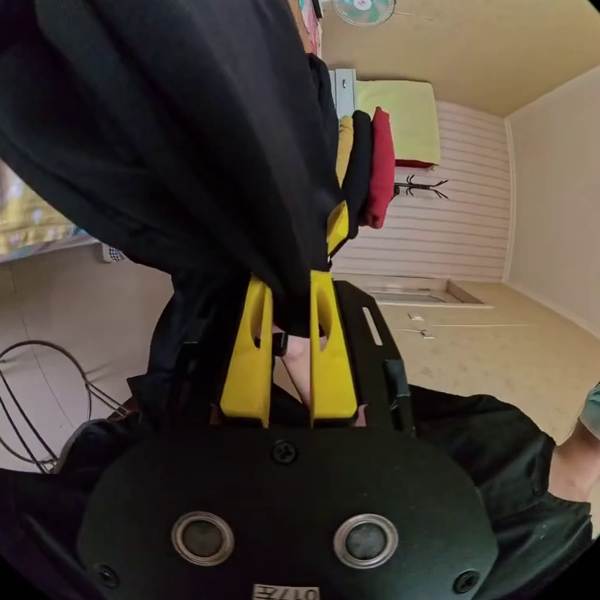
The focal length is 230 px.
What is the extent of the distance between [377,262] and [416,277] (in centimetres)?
54.4

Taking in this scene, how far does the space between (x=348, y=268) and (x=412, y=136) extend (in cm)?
164.0

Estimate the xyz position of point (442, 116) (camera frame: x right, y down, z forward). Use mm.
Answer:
(1686, -2065, 1759)

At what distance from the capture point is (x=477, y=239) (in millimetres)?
2249

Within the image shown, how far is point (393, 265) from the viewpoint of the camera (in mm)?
2551

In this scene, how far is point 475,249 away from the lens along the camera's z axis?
2.298 meters

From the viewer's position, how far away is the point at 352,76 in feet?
4.711

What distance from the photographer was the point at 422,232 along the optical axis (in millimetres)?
2338

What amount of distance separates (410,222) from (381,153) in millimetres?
1964

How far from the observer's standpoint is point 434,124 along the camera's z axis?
1.605 m

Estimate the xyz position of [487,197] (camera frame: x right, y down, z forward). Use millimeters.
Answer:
(2321, -1190, 2027)

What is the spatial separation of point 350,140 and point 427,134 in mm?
1832

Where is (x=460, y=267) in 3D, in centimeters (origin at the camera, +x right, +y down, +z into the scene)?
(202.6, -35.8, 242.0)

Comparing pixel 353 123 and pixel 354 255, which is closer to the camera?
pixel 353 123

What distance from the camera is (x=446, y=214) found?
220.6 cm

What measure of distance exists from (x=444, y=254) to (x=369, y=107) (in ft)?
6.149

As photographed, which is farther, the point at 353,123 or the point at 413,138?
the point at 413,138

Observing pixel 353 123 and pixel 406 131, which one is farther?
pixel 406 131

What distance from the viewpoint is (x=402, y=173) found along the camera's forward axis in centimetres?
211.1

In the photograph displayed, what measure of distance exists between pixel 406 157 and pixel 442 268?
4.622ft

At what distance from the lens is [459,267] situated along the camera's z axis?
2.422 meters
